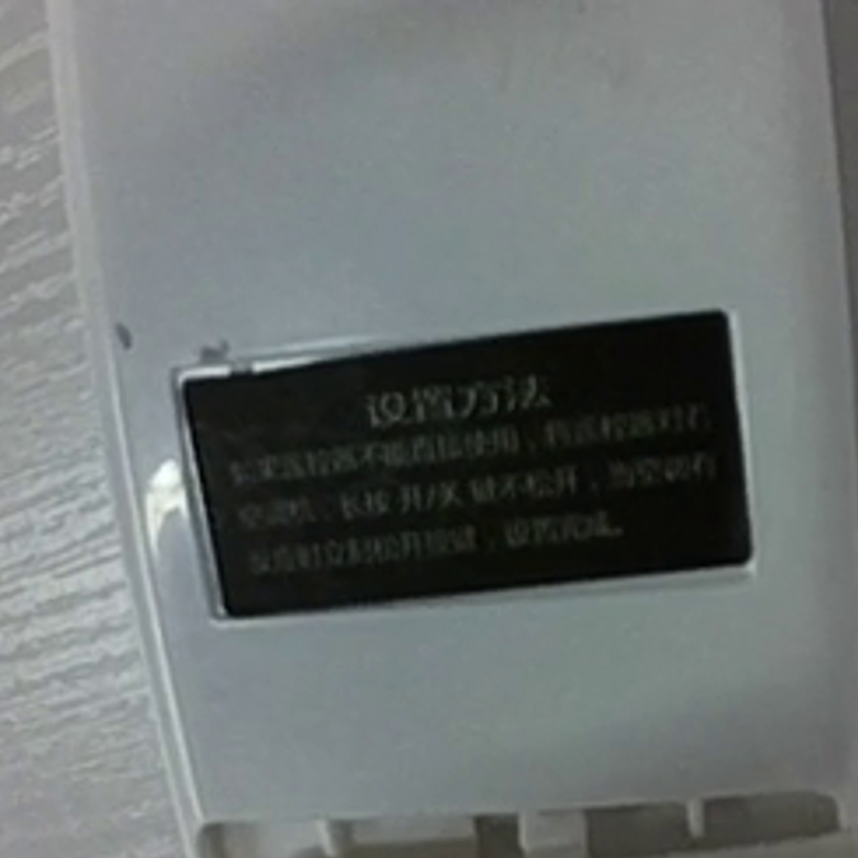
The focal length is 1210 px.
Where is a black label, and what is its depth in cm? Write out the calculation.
Location: (576, 453)
Endpoints: (205, 498), (741, 437)
Apparent size = √((741 − 205)² + (498 − 437)²) = 539 px
Real size ≈ 3.6 cm
Depth = focal length × real size ÷ apparent size = 1210 × 3.6 ÷ 539 = 8.1 cm
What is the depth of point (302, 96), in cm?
7.4
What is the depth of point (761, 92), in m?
0.073
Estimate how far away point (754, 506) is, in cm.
7.8
